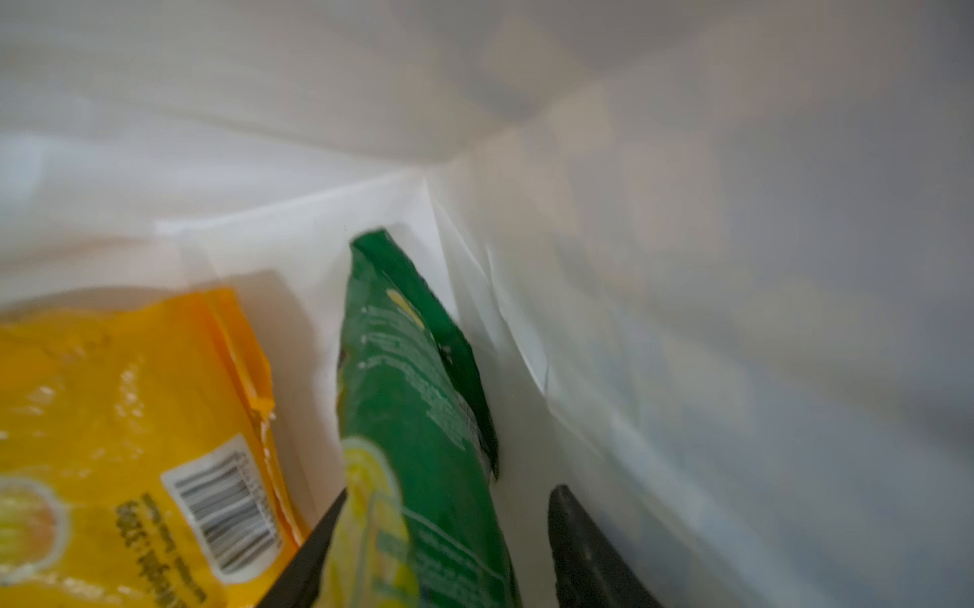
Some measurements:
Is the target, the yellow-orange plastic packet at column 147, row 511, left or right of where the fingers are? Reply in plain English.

Horizontally, the yellow-orange plastic packet at column 147, row 511 is offset from the gripper to the left.

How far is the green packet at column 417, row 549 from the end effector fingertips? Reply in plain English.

The distance from the fingertips to the green packet at column 417, row 549 is 4.1 cm.

